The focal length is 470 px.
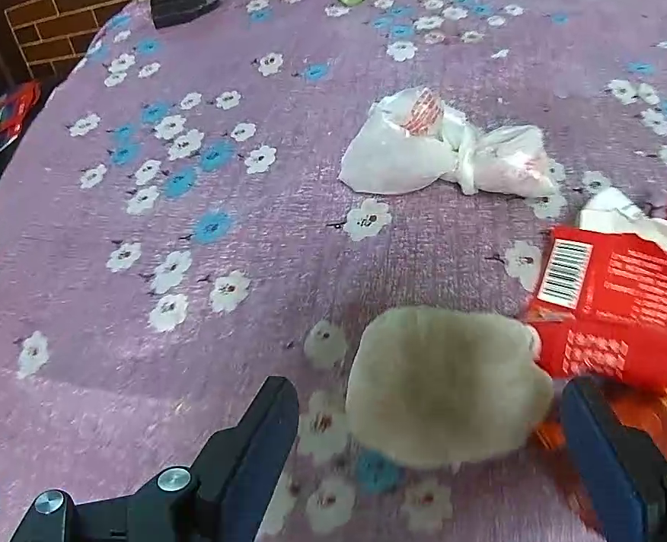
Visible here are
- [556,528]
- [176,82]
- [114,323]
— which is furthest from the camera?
[176,82]

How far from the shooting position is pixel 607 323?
0.147m

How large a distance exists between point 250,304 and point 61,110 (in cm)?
27.1

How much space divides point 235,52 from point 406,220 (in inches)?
8.76

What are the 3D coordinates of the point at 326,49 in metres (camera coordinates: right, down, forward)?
(-0.011, -0.166, 0.326)

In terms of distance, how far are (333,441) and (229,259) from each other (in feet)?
0.330

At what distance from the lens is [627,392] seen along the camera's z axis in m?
0.137

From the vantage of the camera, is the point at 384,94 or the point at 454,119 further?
the point at 384,94

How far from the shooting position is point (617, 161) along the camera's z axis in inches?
9.23

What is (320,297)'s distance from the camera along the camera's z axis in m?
0.206

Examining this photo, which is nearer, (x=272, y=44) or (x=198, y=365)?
(x=198, y=365)

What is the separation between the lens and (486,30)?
0.329 m

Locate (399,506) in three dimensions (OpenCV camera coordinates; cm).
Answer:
(2.0, 8.5, 15.3)

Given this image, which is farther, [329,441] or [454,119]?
[454,119]

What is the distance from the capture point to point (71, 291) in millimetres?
226

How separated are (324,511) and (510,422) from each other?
2.99 inches

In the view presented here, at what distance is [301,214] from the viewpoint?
234 millimetres

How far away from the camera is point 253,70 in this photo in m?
0.320

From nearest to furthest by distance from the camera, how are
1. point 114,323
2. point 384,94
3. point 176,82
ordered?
point 114,323, point 384,94, point 176,82

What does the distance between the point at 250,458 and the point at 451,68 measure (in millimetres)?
291

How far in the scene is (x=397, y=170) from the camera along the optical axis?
0.704 ft

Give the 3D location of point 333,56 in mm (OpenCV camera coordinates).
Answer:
(-5, -156, 318)

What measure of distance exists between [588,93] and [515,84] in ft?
0.179
